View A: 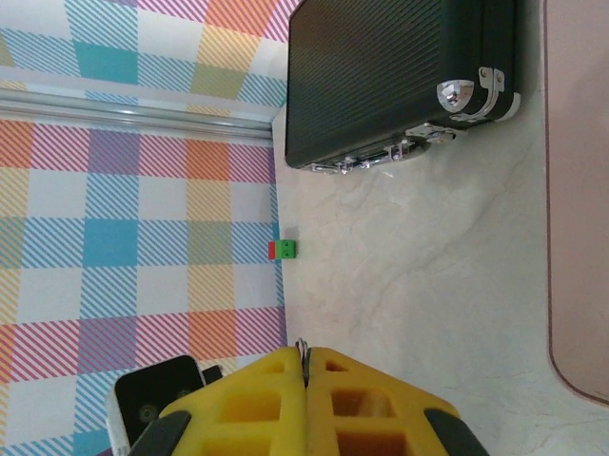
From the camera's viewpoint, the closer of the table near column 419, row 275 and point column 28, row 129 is the table near column 419, row 275.
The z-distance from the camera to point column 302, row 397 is 7cm.
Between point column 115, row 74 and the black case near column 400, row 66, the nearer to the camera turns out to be the black case near column 400, row 66.
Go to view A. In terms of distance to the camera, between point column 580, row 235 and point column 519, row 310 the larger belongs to point column 519, row 310.
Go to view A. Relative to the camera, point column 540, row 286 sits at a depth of 24cm.
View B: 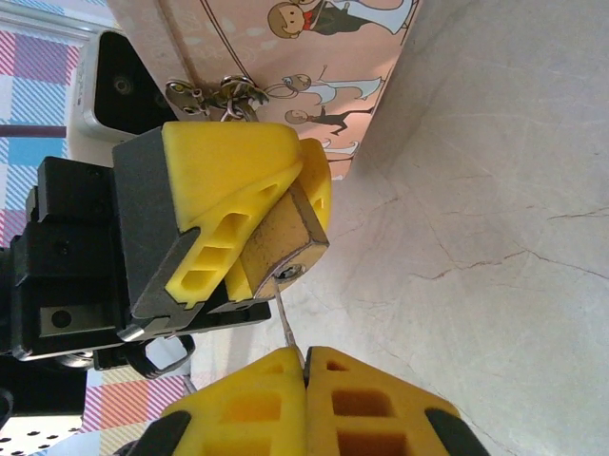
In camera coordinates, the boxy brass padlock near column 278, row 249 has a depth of 11cm.
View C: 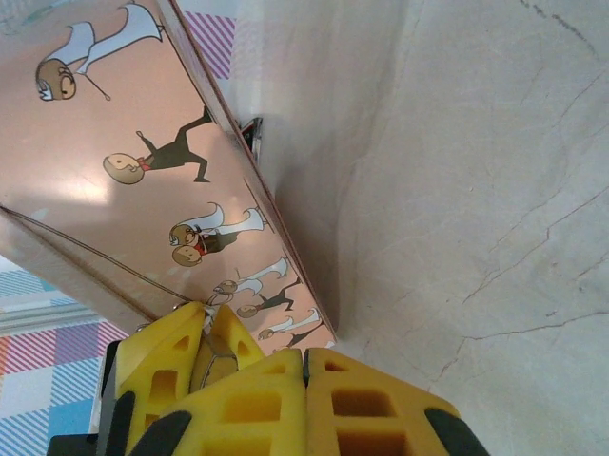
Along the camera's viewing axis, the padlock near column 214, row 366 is 13cm out.
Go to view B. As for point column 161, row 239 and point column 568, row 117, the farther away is point column 568, row 117.
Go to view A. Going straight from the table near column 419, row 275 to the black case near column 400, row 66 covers 19cm.
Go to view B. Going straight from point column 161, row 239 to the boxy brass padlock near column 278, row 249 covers 3cm.
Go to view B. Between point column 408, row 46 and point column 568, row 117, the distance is 11cm.
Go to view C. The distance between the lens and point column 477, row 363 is 16cm.
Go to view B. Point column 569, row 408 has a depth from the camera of 13cm.
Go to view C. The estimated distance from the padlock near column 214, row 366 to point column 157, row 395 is 2cm.
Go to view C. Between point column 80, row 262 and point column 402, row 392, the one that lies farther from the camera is point column 80, row 262.
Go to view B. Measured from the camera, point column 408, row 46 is 22cm away.
